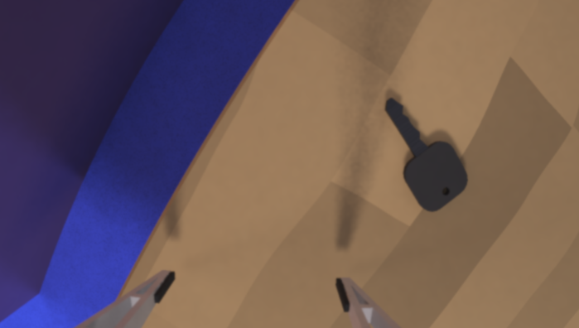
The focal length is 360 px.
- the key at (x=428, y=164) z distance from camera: 15.6 centimeters
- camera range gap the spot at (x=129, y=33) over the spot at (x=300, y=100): 49.7 centimeters
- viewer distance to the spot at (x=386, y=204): 16.1 centimeters
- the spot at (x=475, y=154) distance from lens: 15.9 centimeters
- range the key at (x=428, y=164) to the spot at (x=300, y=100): 6.5 centimeters
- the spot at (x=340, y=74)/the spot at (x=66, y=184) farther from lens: the spot at (x=66, y=184)
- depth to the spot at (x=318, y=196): 16.1 centimeters
